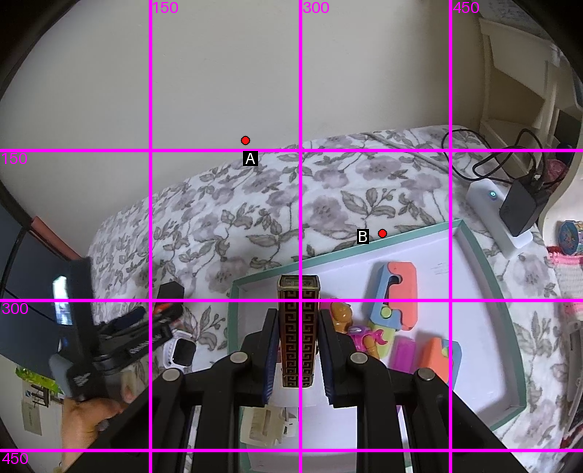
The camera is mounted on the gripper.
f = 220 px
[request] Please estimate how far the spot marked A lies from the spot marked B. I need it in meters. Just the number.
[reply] 0.370
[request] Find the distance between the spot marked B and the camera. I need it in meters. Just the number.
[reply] 0.268
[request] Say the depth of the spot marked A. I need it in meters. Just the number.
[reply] 0.450
